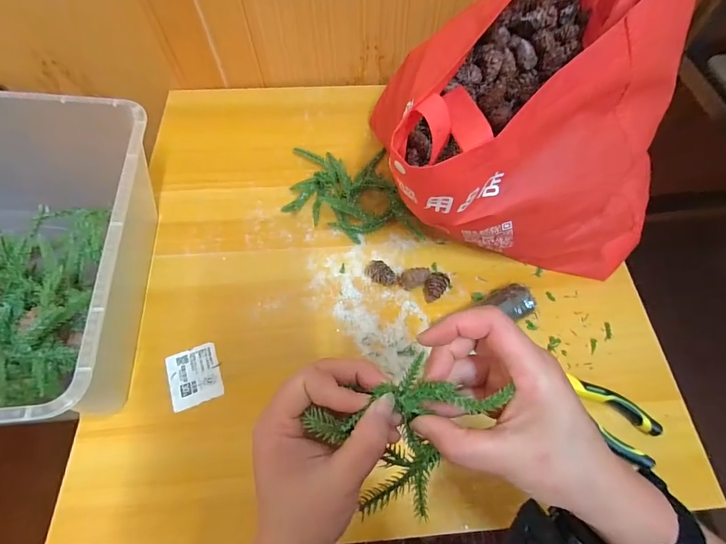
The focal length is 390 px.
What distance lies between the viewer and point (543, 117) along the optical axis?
31.0 cm

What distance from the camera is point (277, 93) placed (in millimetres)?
630

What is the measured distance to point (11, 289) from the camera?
37.7 cm

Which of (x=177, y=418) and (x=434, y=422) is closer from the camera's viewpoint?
(x=434, y=422)

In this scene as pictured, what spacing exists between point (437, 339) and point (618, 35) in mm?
292

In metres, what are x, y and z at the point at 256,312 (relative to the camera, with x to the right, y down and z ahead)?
(-0.117, 0.046, 0.439)

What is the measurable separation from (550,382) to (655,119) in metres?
0.350

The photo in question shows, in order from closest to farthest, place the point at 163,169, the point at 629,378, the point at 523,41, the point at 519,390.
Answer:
the point at 519,390 < the point at 629,378 < the point at 523,41 < the point at 163,169

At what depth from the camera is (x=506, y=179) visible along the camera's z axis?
0.344 metres

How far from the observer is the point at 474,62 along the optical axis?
461 mm

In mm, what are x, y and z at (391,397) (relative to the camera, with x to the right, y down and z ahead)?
(17, 70, 215)

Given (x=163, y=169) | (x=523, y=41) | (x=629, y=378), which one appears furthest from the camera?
(x=163, y=169)

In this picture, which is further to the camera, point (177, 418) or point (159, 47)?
point (159, 47)

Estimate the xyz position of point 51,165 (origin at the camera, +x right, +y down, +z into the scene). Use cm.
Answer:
(-52.0, -17.9, 68.3)

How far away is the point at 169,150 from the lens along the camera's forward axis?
22.25 inches

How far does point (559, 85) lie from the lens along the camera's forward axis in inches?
11.51

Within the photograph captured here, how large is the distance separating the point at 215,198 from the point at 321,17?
294 mm

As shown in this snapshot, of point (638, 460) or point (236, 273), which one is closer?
point (638, 460)

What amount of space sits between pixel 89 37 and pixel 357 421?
2.148ft

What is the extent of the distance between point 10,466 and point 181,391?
1.220ft

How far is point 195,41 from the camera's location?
56.7 cm

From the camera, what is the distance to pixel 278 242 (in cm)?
48.1
